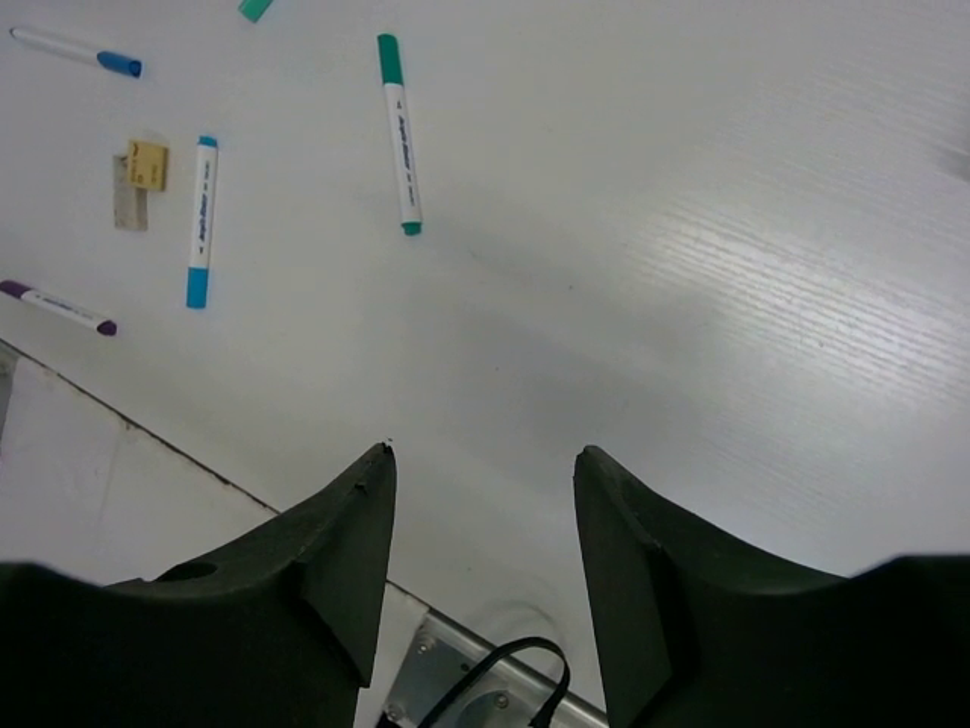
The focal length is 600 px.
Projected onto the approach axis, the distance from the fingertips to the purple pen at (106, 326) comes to 253 mm.
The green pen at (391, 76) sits 307 mm from the gripper's fingertips.
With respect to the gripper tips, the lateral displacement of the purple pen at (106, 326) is 301 mm left.
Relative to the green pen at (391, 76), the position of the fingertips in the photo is lower.
